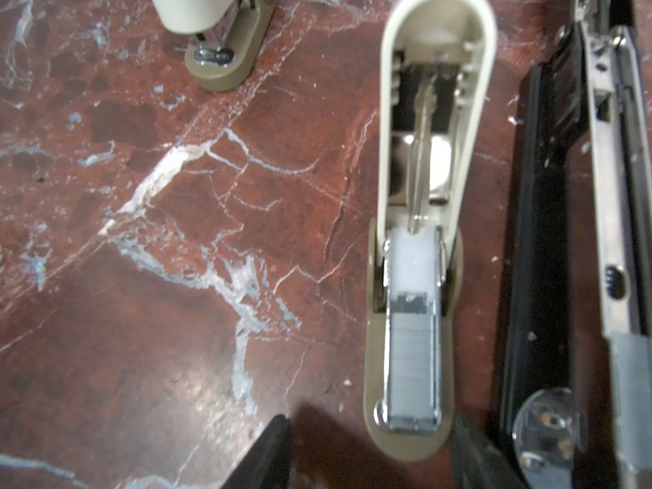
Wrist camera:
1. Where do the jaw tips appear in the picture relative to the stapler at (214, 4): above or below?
below
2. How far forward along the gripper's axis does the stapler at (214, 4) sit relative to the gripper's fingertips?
8.4 centimetres
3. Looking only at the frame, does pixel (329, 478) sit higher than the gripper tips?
no
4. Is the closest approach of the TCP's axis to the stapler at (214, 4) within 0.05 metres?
no
